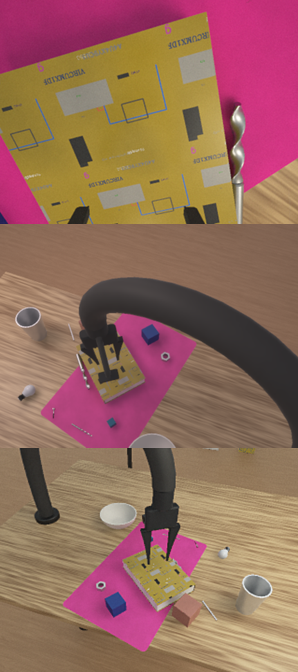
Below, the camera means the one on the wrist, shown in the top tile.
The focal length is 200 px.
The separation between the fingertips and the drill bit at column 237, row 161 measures 3.7 in.
